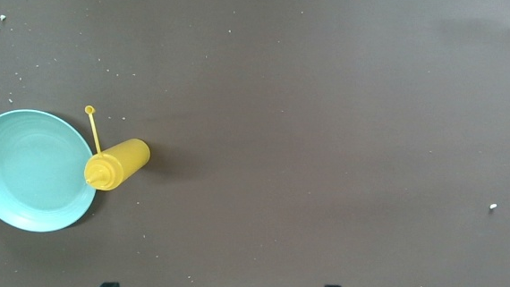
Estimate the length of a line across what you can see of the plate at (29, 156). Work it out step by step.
True size ≈ 19.7 cm
Edges: (32, 110), (32, 231)
Size in pixels = 231 − 110 = 121 px
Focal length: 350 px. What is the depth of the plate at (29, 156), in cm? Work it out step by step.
Depth = focal length × true size / size in pixels = 350 × 19.7 / 121 = 57.0 cm
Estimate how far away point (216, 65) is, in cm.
53.7
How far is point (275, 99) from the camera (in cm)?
55.0
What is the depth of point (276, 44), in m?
0.533
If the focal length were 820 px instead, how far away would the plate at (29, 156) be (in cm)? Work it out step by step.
Depth = focal length × true size / size in pixels = 820 × 19.7 / 121 = 133.5 cm
